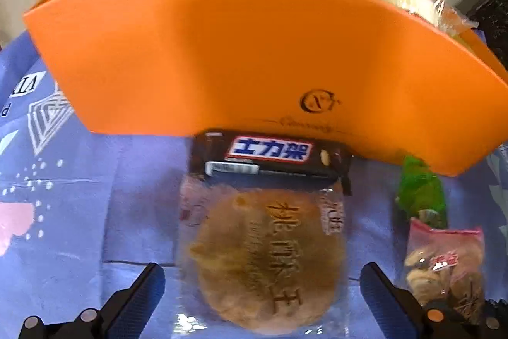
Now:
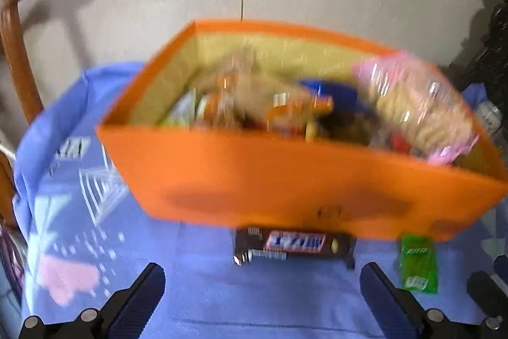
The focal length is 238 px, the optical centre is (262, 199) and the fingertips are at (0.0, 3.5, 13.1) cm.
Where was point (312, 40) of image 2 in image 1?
out of view
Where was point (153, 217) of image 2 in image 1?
[97, 134]
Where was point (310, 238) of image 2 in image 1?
[290, 146]
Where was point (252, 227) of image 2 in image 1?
[214, 131]
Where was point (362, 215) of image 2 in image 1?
[360, 113]
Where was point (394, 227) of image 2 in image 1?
[398, 140]
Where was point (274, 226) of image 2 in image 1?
[243, 131]
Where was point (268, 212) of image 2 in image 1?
[235, 103]
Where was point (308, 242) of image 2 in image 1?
[287, 151]
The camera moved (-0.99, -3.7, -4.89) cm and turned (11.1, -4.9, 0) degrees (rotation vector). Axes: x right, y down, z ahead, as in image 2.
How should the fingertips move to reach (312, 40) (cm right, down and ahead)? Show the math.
Same point in image 1: out of view, so can't triangulate
Estimated depth ~ 24.0 cm
Right of the camera ~ 6.2 cm
Down from the camera ~ -19.4 cm
From the fingertips = (right, down, depth) - fingertips = (6.2, -19.4, 24.0) - (0.0, 3.5, 13.1) = (6.2, -22.9, 10.9) cm
Is that point where the fingertips would close? no
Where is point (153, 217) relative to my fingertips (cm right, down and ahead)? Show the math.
Same point in image 1: (97, 134)
Lens distortion: too large to triangulate
Estimated depth ~ 21.3 cm
Right of the camera ~ -10.5 cm
Down from the camera ~ 1.8 cm
From the fingertips = (right, down, depth) - fingertips = (-10.5, 1.8, 21.3) - (0.0, 3.5, 13.1) = (-10.5, -1.7, 8.2) cm
Is that point where the fingertips would close? no
